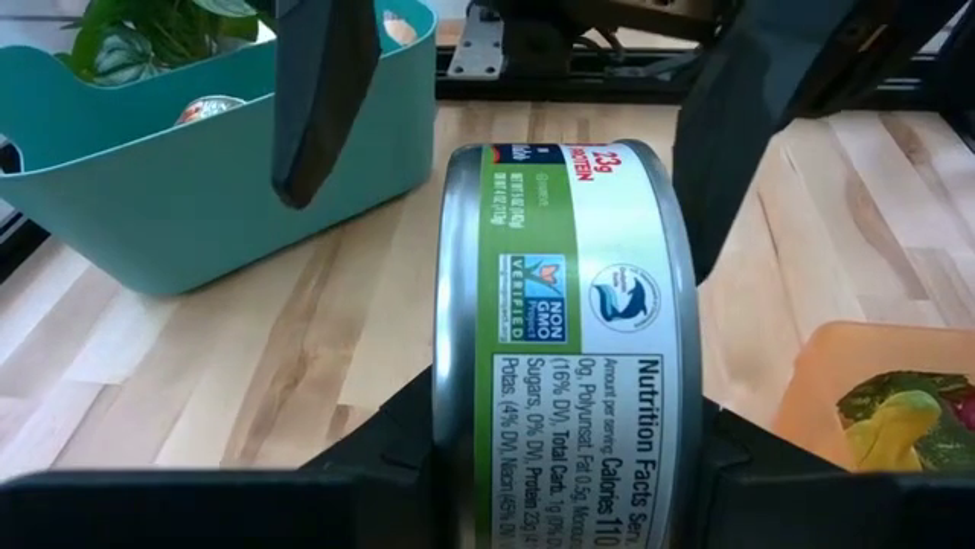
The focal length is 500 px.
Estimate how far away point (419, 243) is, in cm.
35.7
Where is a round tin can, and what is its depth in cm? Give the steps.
Pixel: (567, 340)
Edge pixels: (434, 344), (700, 344)
Apparent size = 700 - 434 = 266 px
True size: about 3.4 cm
Depth = focal length * true size / apparent size = 500 * 3.4 / 266 = 6.4 cm
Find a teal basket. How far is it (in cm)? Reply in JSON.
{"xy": [150, 191], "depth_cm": 26.2}
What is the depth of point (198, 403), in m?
0.280
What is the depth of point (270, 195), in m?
0.305
